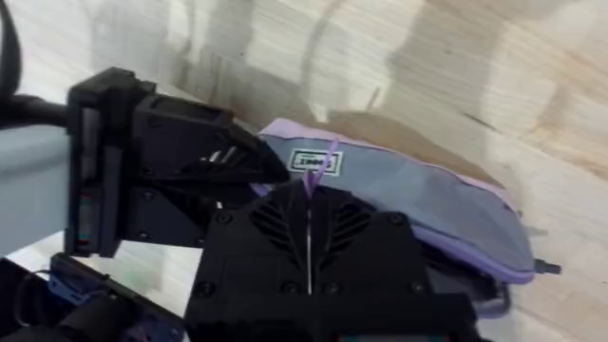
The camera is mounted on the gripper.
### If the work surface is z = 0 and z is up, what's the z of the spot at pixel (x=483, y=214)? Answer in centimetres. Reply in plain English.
It's 5.5 centimetres up.

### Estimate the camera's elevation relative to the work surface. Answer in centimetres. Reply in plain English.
It's 28.4 centimetres up.

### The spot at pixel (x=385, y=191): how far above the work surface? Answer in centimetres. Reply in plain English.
It's 6.8 centimetres up.

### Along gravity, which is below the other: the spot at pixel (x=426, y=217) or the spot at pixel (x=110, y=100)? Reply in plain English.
It's the spot at pixel (x=426, y=217).

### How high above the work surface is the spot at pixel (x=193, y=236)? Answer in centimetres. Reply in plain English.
Its height is 12.5 centimetres.

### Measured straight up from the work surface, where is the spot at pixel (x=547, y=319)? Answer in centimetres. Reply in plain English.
Its height is 0.0 centimetres.

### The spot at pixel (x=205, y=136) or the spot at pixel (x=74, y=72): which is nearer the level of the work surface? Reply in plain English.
The spot at pixel (x=74, y=72) is lower.

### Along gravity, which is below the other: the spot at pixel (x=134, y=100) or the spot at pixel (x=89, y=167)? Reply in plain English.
The spot at pixel (x=134, y=100) is lower.

